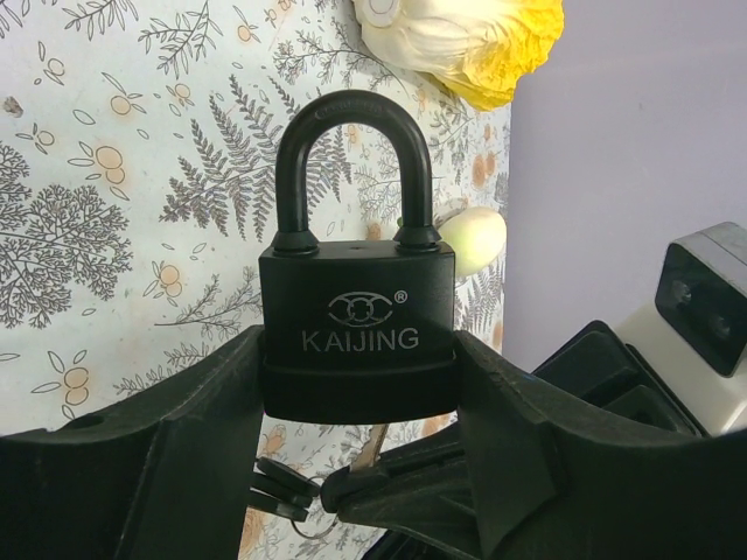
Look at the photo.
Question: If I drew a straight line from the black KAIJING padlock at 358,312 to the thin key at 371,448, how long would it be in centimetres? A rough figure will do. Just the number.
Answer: 8

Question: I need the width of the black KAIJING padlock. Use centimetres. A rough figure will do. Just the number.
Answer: 5

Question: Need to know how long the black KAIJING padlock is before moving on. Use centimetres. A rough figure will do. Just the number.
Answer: 9

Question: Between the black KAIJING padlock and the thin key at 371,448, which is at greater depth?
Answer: thin key

